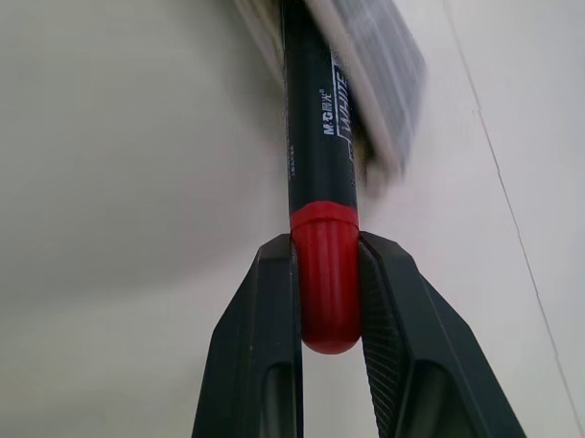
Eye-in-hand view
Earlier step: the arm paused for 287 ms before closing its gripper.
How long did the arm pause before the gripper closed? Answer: The arm paused for 287 ms.
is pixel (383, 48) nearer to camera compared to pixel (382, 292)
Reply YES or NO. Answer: NO
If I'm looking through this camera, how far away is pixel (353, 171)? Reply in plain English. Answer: Relative to the camera, pixel (353, 171) sits at a depth of 10.7 cm.
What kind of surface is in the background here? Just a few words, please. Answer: A plain, whitish surface
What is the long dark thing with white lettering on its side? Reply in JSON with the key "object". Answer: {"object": "marker pen"}
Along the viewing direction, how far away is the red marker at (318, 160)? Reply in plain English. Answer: The distance between the lens and the red marker at (318, 160) is 10.0 cm.
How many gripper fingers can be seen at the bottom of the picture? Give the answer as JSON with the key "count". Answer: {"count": 2}
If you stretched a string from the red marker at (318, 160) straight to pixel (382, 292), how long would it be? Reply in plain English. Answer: Pixel (382, 292) lies at a distance from the red marker at (318, 160) of about 4.3 cm.
